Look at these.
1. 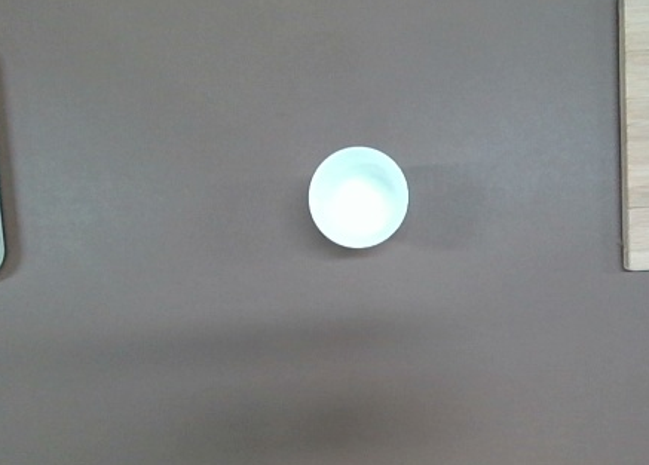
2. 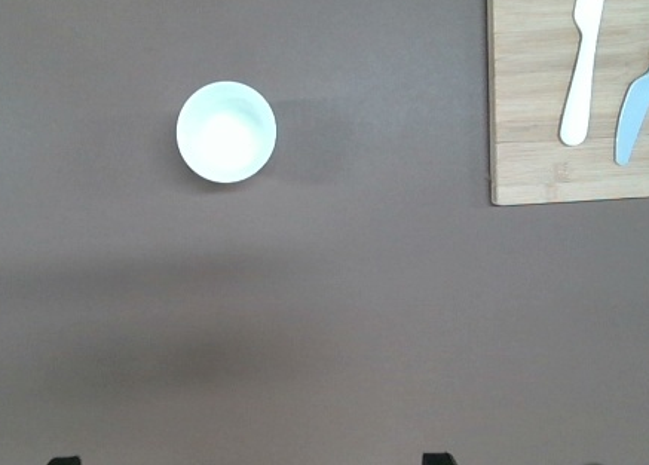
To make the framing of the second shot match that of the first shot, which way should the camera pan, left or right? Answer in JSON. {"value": "left"}
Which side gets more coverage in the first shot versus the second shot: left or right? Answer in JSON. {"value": "left"}
